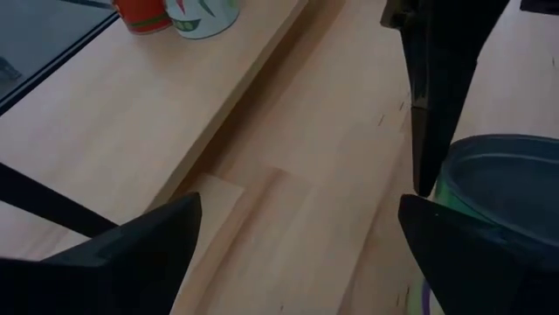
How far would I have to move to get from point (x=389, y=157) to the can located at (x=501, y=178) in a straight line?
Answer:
approx 9.4 cm
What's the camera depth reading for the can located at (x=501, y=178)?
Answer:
About 11.2 cm from the camera.
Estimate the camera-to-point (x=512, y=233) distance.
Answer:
Depth: 7.4 cm.
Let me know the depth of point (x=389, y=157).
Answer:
The camera is 20.6 cm from point (x=389, y=157).
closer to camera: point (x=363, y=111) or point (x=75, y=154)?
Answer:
Should be point (x=75, y=154).
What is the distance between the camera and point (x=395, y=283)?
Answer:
It's 16.1 cm away.
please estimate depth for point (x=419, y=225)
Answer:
9.5 cm.
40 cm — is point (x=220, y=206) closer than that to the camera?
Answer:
yes
